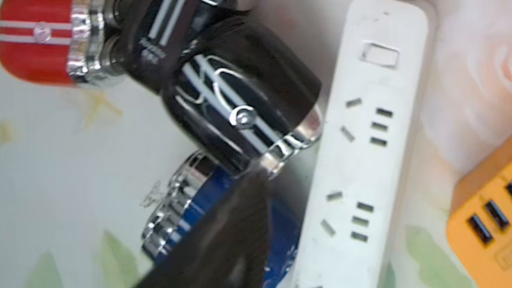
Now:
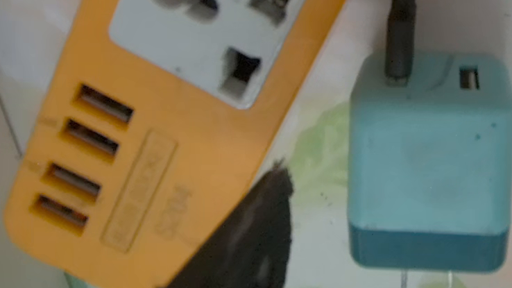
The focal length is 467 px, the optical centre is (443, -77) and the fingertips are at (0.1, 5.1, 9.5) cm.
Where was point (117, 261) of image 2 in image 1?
[497, 273]
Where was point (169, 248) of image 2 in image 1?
out of view
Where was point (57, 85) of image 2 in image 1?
out of view
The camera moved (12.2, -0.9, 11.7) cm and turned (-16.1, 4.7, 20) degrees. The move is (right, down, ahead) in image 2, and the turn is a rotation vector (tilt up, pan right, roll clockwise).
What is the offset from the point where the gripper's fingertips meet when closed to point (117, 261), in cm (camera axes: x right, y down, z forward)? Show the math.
Same point in image 1: (497, 273)
Lens distortion: small
With the camera's turn undone = (497, 273) rotated by (16.1, -4.7, -20) degrees = (532, 73)
Disparity in x = 532 - 117 = 415 px
Pixels from centre = 532 - 443 = 89 px
Depth = (focal length * move right - pixels from centre * move ahead) / disparity = (467 * 12.2 - 89 * 11.7) / 415 = (5697.4 - 1041.3) / 415 = 4656.1 / 415 = 11.2 cm
Right of the camera ≈ -7.9 cm
Down from the camera ≈ 7.6 cm
Offset = (right, down, depth) - fingertips = (-7.9, 7.6, 11.2) - (0.1, 5.1, 9.5) = (-8.0, 2.5, 1.7) cm
Between the fingers? no
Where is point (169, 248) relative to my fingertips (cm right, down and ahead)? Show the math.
Same point in image 1: out of view, so can't triangulate
Depth by eye ≈ 11.6 cm
Right of the camera ≈ -6.8 cm
Down from the camera ≈ 7.5 cm
Offset = (right, down, depth) - fingertips = (-6.8, 7.5, 11.6) - (0.1, 5.1, 9.5) = (-6.9, 2.4, 2.1) cm
Between the fingers? no
